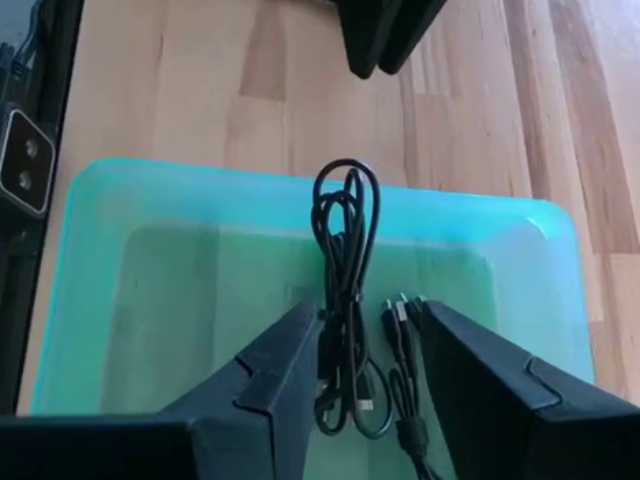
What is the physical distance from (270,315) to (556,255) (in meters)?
0.199

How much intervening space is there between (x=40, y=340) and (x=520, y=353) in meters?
0.242

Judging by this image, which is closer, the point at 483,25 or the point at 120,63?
the point at 120,63

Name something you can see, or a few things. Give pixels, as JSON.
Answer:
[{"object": "cable", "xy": [345, 291]}]

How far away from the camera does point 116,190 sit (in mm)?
215

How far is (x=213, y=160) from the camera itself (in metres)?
0.277

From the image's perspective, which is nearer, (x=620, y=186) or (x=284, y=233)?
(x=284, y=233)

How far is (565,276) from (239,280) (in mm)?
221

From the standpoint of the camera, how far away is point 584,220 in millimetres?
317

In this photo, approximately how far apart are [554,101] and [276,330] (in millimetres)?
346

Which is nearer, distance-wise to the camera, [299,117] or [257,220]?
[257,220]

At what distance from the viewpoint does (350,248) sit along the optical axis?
21.1 centimetres

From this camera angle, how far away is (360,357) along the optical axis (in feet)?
0.714

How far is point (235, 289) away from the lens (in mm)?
258

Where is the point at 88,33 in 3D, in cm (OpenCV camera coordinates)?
(-14.8, -13.2, 28.5)

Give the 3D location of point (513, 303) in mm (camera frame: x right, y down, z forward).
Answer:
(129, 42, 288)

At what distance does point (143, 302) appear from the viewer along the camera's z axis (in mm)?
247

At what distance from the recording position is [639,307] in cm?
30.5
